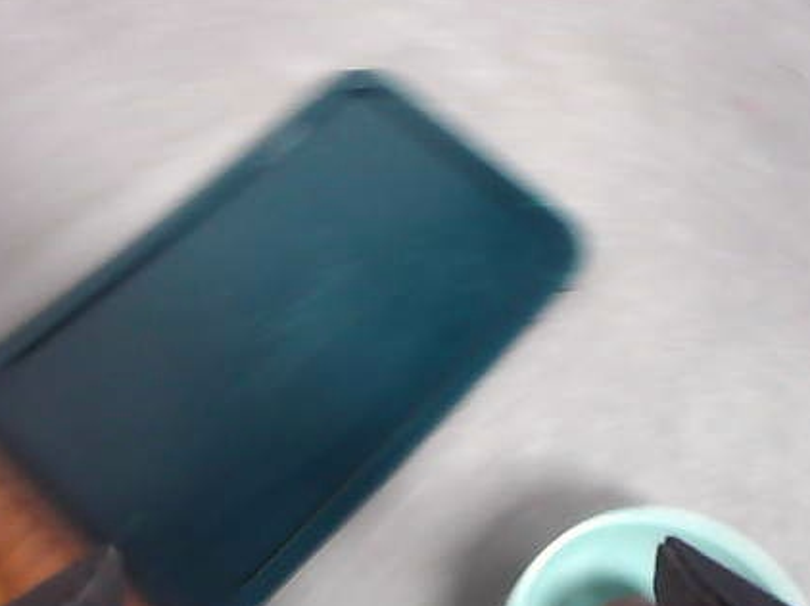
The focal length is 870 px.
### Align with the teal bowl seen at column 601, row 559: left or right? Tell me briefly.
My answer: right.

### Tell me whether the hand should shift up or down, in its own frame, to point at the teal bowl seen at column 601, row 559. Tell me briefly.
It's down.

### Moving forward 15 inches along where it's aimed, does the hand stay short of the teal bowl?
No.

